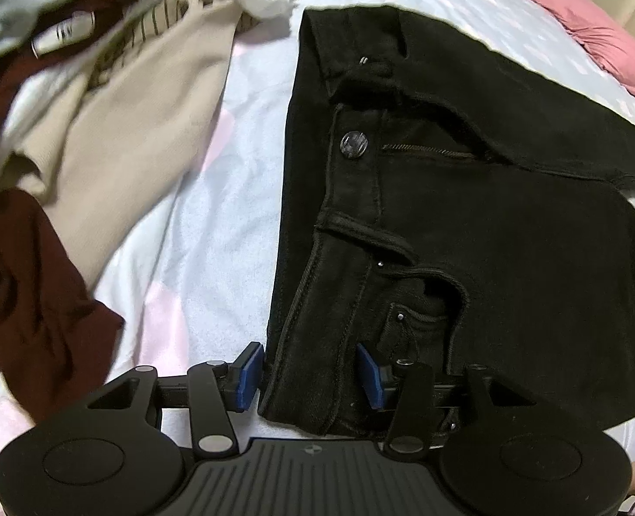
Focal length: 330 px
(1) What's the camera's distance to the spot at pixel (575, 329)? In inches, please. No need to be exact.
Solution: 6 inches
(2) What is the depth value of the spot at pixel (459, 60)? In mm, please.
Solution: 238 millimeters
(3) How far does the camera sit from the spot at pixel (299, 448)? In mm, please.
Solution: 59 millimeters
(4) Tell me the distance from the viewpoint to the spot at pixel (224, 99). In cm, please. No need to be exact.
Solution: 23 centimeters
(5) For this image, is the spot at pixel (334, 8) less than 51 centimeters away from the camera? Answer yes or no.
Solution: yes
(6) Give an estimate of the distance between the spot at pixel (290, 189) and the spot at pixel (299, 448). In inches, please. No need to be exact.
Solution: 6 inches
